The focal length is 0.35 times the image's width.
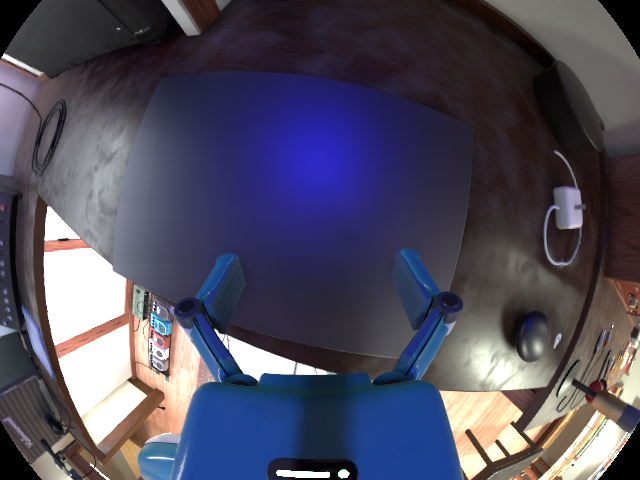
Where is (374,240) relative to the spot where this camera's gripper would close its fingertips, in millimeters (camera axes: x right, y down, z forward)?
(42, -17, 27)

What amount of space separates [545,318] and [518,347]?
51 millimetres

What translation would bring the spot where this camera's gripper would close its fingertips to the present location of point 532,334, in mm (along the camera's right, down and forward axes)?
(245, 91, 17)

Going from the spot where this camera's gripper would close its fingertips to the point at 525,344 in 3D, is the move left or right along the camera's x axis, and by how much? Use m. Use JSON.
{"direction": "right", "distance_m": 0.240}

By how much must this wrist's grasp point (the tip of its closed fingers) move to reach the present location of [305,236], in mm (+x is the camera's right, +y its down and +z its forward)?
(-9, -20, 27)

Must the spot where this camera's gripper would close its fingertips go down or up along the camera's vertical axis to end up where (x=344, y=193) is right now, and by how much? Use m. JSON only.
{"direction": "up", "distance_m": 0.051}

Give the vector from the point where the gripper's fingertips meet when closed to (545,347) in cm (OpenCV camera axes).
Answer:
(28.8, 11.9, 1.5)

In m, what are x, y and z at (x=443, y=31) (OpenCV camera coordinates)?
(0.163, -0.275, 0.165)

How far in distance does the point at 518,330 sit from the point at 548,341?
0.069 m

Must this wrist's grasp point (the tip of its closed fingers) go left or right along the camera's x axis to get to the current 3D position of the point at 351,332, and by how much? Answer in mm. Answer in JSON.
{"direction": "right", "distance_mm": 27}

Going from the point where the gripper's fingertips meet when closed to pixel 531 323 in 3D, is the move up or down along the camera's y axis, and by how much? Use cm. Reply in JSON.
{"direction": "down", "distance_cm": 7.8}

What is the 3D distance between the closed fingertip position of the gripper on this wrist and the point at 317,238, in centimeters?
3.3

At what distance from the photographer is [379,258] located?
163 mm

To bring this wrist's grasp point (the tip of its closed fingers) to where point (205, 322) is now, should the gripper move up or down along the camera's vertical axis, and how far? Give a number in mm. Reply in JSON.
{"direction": "down", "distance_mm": 18}

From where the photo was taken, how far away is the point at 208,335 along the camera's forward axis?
7.6 cm

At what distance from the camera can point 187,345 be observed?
0.944m

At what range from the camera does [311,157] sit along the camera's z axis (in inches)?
6.29

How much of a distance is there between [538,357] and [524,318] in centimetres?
7.6

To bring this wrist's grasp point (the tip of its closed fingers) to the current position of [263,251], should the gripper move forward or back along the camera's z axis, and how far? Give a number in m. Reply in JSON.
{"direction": "forward", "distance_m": 0.028}

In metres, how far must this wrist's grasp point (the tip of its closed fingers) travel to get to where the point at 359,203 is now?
0.060
